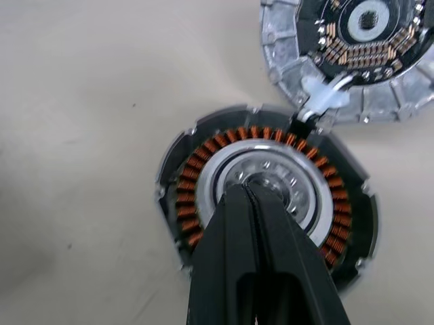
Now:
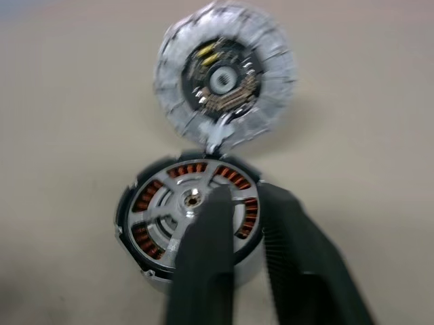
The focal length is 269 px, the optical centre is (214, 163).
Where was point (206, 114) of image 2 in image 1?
[318, 65]
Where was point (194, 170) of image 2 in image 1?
[271, 137]
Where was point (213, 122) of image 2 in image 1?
[324, 81]
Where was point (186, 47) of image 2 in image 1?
out of view
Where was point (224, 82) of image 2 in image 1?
[366, 26]
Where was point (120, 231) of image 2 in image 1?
[161, 194]
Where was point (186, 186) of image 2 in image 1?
[260, 157]
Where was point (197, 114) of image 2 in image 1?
[307, 60]
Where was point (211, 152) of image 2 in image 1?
[304, 119]
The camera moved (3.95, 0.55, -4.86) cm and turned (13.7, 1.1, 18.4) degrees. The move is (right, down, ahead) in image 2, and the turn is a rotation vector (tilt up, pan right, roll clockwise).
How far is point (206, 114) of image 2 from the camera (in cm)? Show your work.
Same point in image 1: (318, 65)
Lens distortion: small
Without the rotation = (318, 65) rotated by (-13.7, -1.1, -18.4) degrees = (282, 108)
Parallax in x = 282 - 206 = 76 px
Pixels from centre = 282 - 214 = 68 px
Depth = (focal length * move right - pixels from centre * move ahead) / parallax = (269 * 3.95 - 68 * (-4.86)) / 76 = (1062.55 - (-330.48)) / 76 = 1393.03 / 76 = 18.3 cm
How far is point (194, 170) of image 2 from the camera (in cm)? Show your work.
Same point in image 1: (271, 137)
Lens distortion: small
Without the rotation = (271, 137) rotated by (-13.7, -1.1, -18.4) degrees = (265, 185)
Parallax in x = 265 - 194 = 71 px
Pixels from centre = 265 - 214 = 51 px
Depth = (focal length * move right - pixels from centre * move ahead) / parallax = (269 * 3.95 - 51 * (-4.86)) / 71 = (1062.55 - (-247.86)) / 71 = 1310.41 / 71 = 18.5 cm
